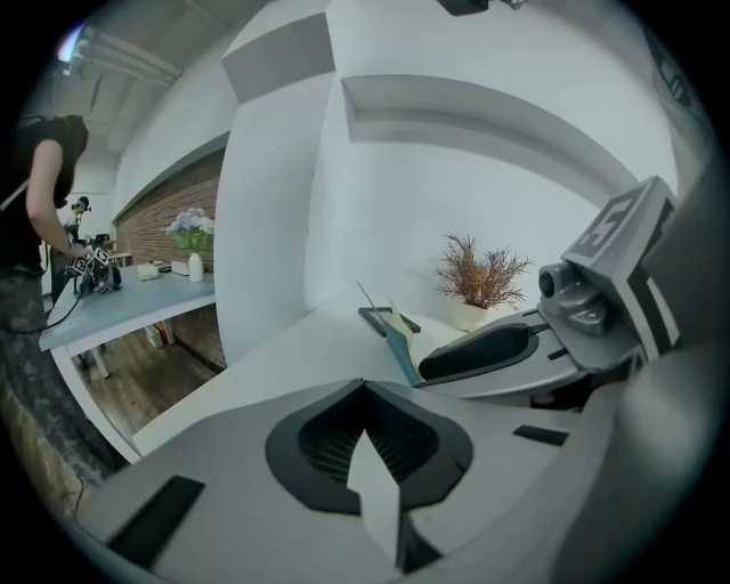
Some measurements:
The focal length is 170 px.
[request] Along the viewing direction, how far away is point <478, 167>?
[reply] roughly 42.3cm
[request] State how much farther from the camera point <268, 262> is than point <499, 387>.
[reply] roughly 36.5cm
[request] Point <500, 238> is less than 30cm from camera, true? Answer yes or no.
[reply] no
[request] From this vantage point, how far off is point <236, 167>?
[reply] roughly 39.7cm
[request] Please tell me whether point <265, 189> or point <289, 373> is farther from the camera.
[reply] point <265, 189>
